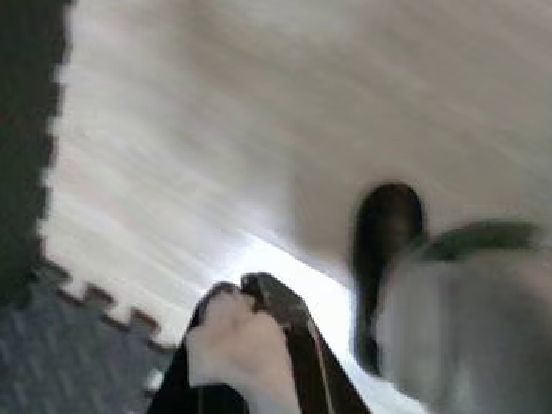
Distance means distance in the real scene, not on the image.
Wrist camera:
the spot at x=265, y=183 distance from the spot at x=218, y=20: 16.7 centimetres
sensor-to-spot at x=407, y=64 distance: 61.2 centimetres
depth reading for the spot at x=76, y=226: 65.4 centimetres
